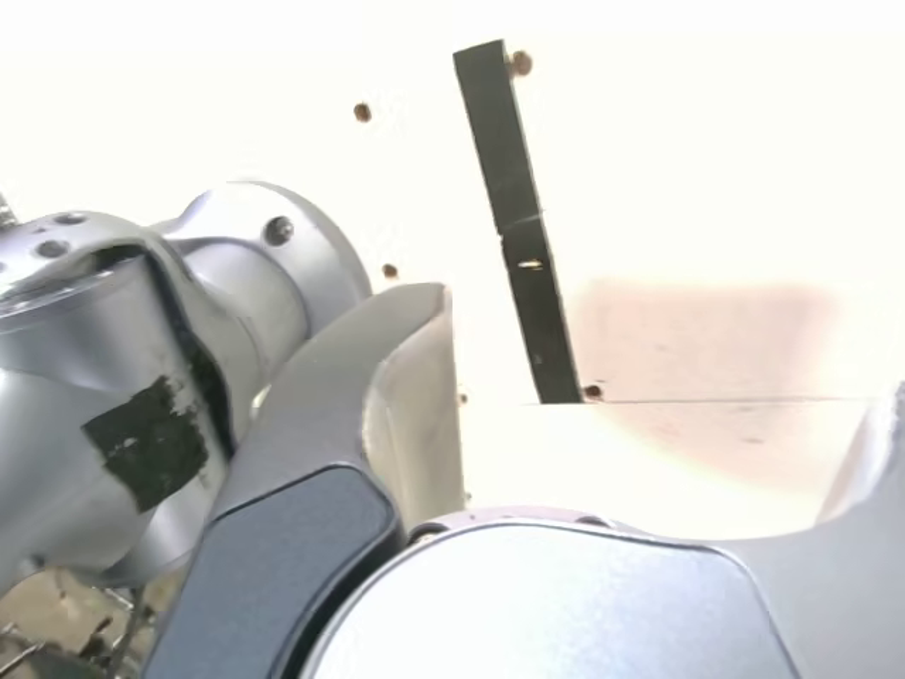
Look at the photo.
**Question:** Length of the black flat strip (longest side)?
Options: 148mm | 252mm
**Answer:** 148mm

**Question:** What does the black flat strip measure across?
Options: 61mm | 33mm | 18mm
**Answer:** 18mm

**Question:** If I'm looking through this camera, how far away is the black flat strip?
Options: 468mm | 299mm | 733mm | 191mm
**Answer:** 191mm

